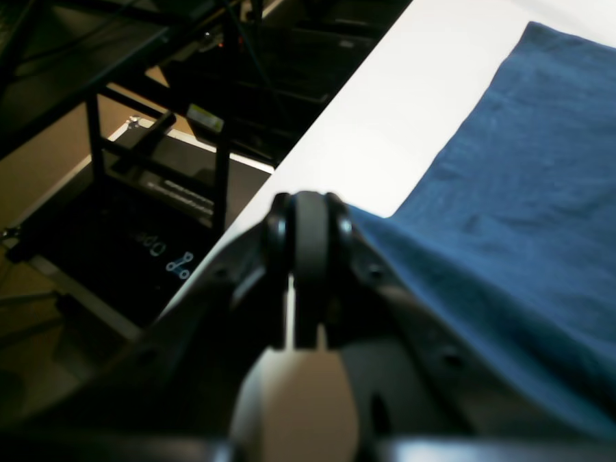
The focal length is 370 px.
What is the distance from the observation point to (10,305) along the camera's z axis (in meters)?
1.162

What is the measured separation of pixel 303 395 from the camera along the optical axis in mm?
246

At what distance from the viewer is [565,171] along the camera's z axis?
1.027 ft

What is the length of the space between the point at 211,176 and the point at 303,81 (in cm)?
34.9

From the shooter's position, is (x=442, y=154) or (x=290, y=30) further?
(x=290, y=30)

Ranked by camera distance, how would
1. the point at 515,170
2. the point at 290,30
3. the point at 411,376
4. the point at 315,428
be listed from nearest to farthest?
the point at 411,376
the point at 315,428
the point at 515,170
the point at 290,30

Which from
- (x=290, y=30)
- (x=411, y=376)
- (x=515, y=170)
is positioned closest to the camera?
(x=411, y=376)

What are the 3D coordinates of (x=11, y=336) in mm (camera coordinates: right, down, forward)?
(-981, 349, 1189)

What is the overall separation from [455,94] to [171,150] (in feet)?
2.964

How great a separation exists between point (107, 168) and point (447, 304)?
1.041 meters

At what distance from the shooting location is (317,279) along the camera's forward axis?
9.6 cm

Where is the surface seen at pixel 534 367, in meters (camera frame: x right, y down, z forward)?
(0.141, 0.085, 0.232)

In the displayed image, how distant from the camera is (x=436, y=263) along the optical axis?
0.271 meters

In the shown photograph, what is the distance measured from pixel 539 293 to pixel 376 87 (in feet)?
0.912

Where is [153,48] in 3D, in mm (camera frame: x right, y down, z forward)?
(-160, -189, 383)

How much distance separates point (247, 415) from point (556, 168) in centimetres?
31.3

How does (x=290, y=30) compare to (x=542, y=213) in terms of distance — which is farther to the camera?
(x=290, y=30)

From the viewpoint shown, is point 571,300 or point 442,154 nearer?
point 571,300

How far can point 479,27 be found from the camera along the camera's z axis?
46.2cm

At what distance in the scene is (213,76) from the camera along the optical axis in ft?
3.059

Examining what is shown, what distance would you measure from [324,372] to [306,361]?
0.58 inches

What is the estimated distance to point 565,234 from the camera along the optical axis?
0.279 meters

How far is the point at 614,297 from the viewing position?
24.6 cm
